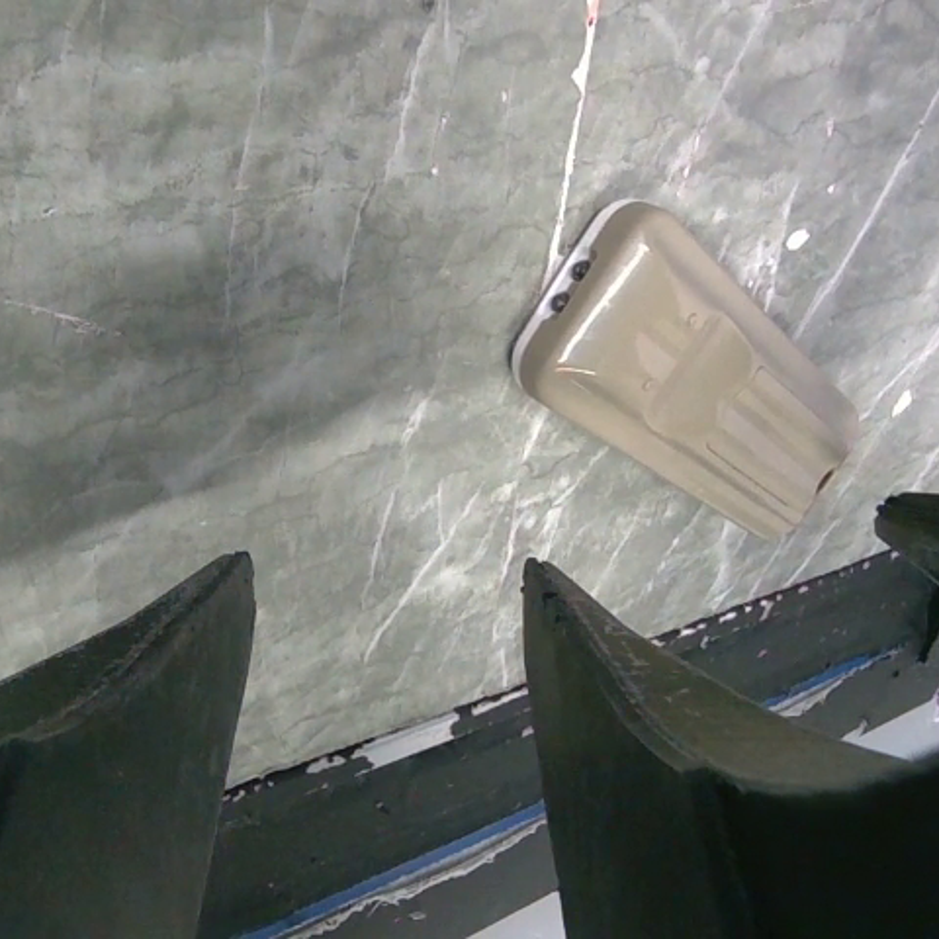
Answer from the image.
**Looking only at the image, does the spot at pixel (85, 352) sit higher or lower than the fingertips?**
Higher

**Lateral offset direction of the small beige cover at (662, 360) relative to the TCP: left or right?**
Right

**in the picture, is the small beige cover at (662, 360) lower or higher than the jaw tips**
Higher

